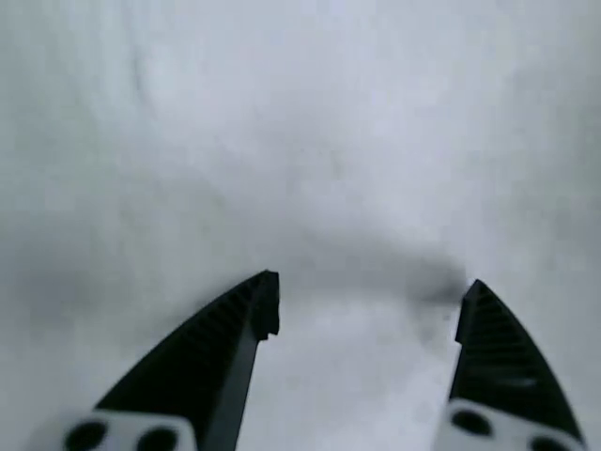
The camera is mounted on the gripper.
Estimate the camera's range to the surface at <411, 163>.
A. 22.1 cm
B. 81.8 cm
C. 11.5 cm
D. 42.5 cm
C.
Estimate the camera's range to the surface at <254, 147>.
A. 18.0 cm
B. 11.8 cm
B.
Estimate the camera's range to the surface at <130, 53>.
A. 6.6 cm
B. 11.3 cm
B.
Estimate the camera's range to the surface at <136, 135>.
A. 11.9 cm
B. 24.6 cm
A.
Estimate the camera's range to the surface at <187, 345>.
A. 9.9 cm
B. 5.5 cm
A.
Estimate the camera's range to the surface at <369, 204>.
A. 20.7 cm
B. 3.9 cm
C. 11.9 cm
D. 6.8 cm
C.
